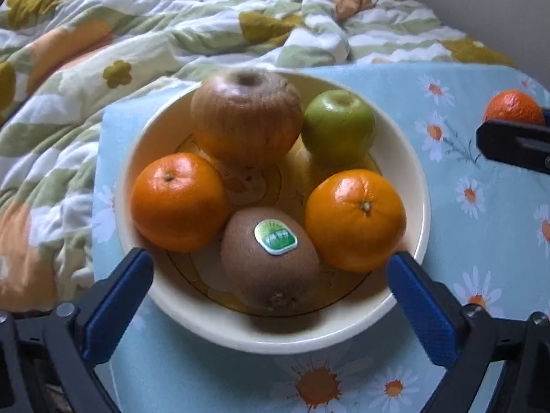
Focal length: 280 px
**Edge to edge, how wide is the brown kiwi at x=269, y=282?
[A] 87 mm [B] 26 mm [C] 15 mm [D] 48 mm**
[D] 48 mm

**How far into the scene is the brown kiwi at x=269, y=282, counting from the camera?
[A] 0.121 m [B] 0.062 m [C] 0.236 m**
[A] 0.121 m

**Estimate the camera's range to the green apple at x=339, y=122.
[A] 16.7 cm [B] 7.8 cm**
[A] 16.7 cm

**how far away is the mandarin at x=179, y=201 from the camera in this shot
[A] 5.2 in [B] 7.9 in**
[A] 5.2 in

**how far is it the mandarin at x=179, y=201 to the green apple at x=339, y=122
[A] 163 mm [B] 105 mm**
[B] 105 mm

